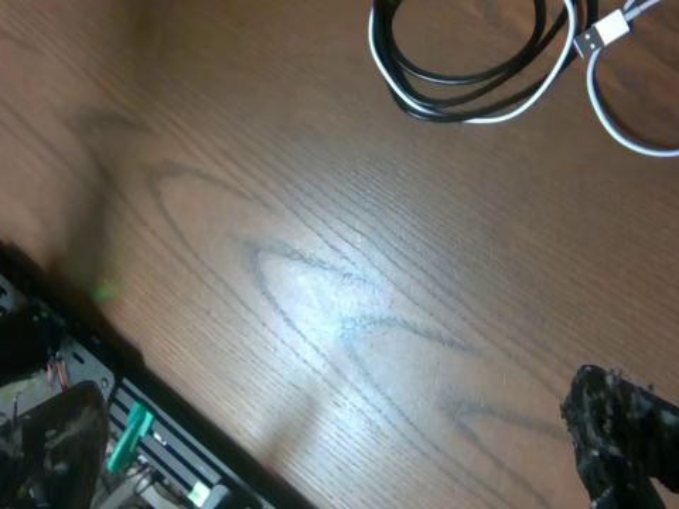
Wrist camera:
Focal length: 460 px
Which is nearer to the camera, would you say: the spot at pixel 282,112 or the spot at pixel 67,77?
The spot at pixel 282,112

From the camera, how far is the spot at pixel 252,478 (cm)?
39.4 cm

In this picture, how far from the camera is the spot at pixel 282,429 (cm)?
38.5 cm

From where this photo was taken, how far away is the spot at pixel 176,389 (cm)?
41.8 cm

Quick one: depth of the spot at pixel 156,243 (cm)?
39.4 cm

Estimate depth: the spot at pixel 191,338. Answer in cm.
40.0 cm

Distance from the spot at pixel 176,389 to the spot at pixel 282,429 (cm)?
11.0 cm

